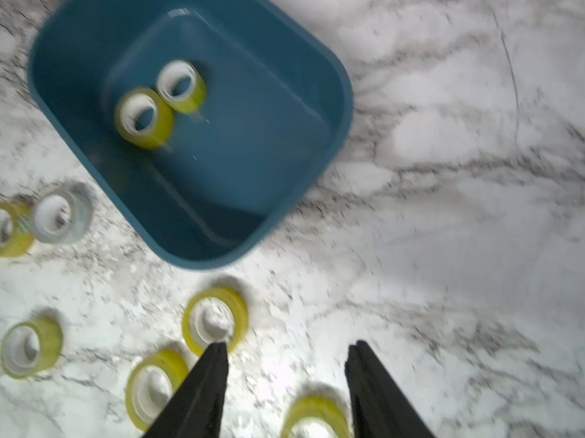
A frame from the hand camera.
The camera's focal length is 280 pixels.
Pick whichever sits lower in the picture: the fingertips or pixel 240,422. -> pixel 240,422
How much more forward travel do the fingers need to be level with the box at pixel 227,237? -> around 13.7cm
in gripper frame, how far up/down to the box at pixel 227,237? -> 4.1cm down
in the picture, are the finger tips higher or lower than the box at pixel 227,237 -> lower
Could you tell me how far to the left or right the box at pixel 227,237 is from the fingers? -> 5.4cm to the left
